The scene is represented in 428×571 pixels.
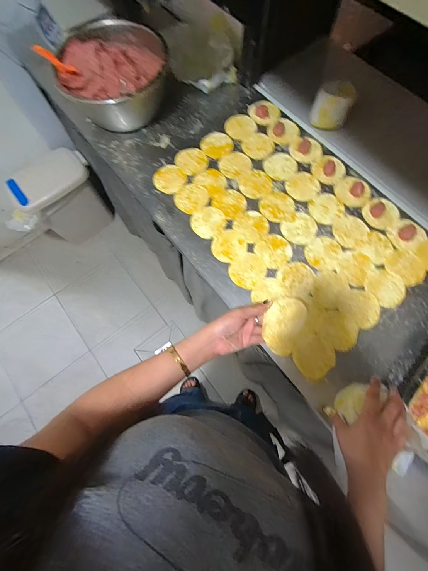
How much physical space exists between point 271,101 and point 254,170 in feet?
0.843

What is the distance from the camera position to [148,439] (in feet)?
0.655

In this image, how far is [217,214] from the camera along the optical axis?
62.7 centimetres

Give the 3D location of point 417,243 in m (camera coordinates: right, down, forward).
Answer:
(0.467, -0.096, 0.582)

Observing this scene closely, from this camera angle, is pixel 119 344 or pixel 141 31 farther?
pixel 119 344

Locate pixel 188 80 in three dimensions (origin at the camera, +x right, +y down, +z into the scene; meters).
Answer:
(-0.073, -0.579, 0.718)

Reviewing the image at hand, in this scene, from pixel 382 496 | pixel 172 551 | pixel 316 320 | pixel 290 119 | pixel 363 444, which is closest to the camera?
pixel 172 551

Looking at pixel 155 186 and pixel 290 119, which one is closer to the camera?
pixel 155 186

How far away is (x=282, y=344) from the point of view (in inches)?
20.58

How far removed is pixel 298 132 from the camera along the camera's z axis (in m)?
0.701

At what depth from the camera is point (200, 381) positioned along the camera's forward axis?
1.265 meters

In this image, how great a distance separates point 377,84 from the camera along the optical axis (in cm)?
69.8

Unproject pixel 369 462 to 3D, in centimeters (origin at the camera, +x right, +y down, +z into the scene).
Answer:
(22.2, 25.3, 36.2)

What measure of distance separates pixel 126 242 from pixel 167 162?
2.838 ft

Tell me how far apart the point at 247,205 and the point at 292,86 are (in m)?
0.454

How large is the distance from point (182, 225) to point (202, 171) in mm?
164

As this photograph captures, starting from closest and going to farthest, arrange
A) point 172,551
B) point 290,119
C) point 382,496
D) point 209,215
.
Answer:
1. point 172,551
2. point 382,496
3. point 209,215
4. point 290,119

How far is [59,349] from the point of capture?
4.358 ft

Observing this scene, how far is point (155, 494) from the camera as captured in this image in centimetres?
16.5

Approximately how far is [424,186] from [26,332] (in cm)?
181.1

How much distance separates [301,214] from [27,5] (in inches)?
40.69

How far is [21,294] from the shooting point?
1576 millimetres

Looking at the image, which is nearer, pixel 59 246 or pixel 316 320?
pixel 316 320
